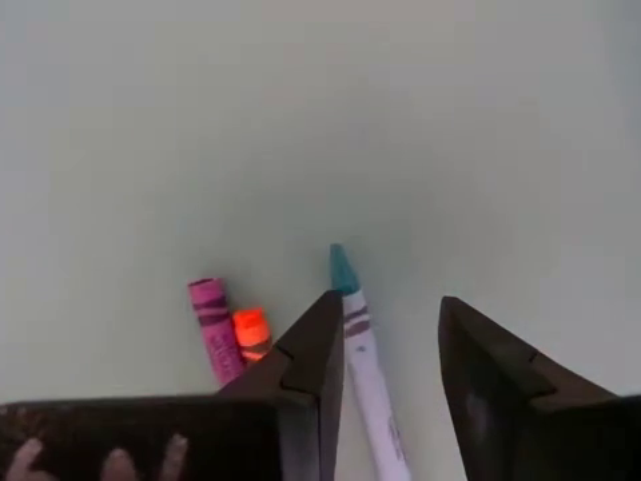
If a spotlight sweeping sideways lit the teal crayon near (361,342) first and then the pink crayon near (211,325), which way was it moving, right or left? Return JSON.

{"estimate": "left"}

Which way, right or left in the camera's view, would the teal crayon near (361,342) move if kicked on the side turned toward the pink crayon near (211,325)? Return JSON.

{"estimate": "right"}

